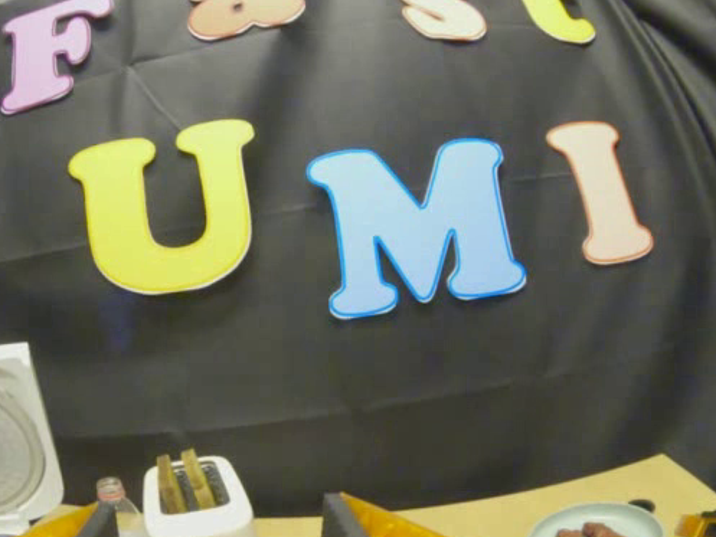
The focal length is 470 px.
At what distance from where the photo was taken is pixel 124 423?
76.6 cm

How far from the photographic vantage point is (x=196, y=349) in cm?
79.4

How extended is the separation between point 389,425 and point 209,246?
0.510 m

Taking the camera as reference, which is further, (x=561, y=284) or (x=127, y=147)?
(x=561, y=284)

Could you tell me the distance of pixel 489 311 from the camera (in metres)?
0.856

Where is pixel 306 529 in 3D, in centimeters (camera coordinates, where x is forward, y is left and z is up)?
(68.5, 5.7, -51.2)

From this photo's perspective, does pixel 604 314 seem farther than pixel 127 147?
Yes

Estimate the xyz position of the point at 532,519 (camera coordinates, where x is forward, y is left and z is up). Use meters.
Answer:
(0.642, -0.338, -0.456)

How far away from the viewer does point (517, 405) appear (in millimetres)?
856

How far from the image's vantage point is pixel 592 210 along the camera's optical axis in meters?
0.878

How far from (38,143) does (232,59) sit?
1.509 feet

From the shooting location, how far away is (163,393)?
0.781 metres

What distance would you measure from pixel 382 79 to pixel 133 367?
2.656 feet

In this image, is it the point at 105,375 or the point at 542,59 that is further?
the point at 542,59

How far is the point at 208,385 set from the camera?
2.610 ft

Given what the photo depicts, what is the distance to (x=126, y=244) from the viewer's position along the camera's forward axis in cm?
77.6

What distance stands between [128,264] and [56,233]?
0.178 metres

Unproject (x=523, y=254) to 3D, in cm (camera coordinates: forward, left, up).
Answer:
(86.6, -32.9, 3.5)

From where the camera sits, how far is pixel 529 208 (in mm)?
873

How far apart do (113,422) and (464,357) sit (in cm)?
70.1

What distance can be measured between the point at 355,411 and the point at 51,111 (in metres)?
0.948
